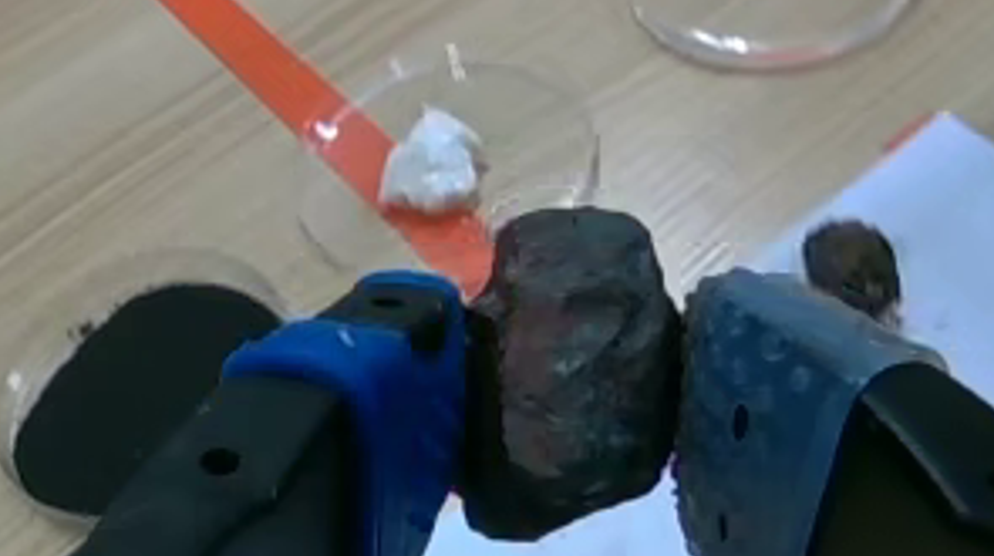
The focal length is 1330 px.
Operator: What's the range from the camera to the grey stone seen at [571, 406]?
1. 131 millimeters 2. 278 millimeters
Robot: 1
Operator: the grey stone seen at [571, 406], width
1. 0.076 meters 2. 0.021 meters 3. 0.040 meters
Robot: 2
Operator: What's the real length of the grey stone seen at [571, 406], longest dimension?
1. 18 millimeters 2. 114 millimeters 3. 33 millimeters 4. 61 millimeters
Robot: 3
